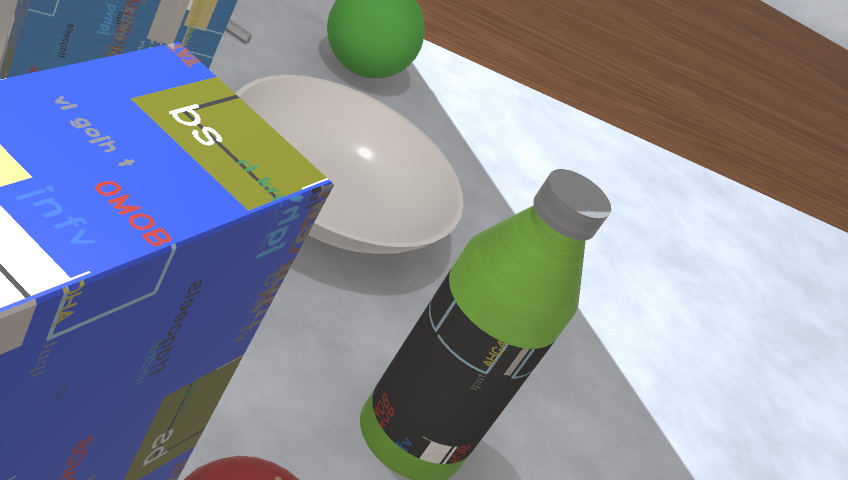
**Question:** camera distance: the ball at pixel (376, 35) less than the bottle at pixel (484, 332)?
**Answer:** no

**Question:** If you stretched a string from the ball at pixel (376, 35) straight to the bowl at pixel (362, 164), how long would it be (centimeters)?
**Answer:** approx. 10.0 centimetres

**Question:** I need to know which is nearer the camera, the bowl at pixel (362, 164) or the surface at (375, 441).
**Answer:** the surface at (375, 441)

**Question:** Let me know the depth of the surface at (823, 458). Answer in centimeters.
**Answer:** approx. 73.3 centimetres

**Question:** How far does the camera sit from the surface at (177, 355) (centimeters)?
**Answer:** approx. 30.0 centimetres

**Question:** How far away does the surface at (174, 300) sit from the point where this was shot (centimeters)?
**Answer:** approx. 27.6 centimetres

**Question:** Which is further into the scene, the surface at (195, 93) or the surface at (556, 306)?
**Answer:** the surface at (556, 306)

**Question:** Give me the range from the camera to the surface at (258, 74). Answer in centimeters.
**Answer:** approx. 76.6 centimetres

